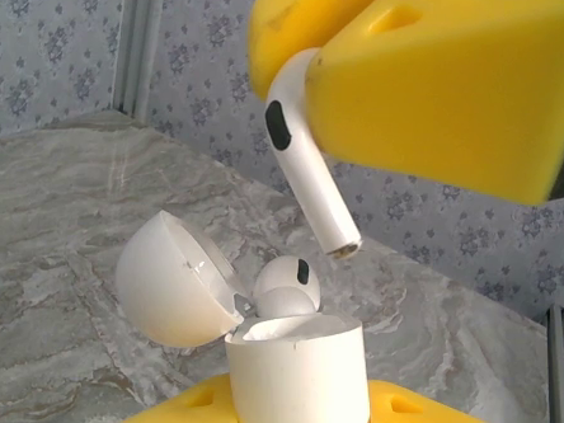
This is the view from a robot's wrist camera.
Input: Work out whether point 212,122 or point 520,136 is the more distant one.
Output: Farther: point 212,122
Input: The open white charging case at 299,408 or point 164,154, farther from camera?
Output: Point 164,154, by depth.
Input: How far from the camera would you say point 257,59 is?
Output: It's 3 inches away.
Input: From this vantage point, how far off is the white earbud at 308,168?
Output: That's 3 inches.
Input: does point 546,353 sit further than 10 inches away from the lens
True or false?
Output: True
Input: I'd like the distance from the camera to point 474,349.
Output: About 21 inches.
